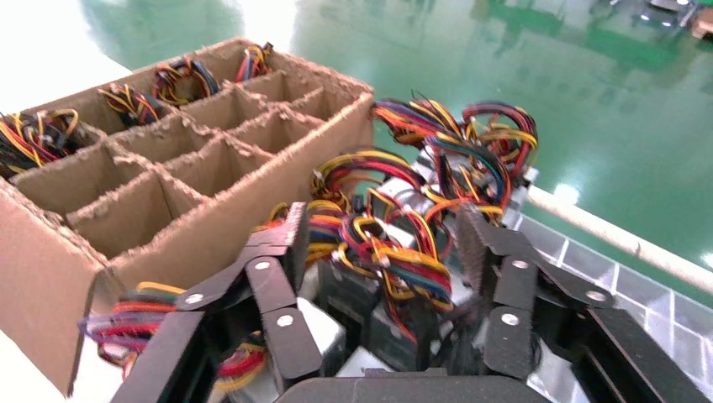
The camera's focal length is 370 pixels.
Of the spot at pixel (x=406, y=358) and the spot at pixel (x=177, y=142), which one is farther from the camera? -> The spot at pixel (x=177, y=142) is more distant.
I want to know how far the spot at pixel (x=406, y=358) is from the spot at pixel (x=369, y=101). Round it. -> Roughly 34 centimeters.
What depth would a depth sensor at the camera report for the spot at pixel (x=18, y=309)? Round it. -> Its depth is about 30 centimeters.
